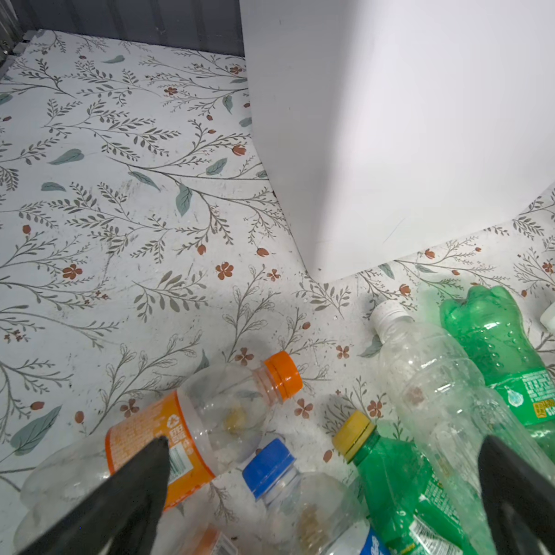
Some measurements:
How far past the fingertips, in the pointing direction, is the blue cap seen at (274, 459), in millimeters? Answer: That'd be 64 mm.
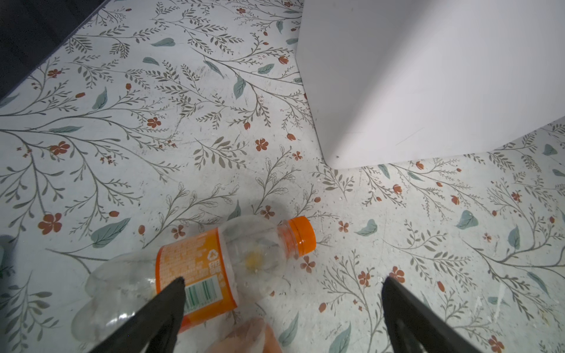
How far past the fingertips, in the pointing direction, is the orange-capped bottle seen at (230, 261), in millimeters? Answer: That'd be 33 mm.
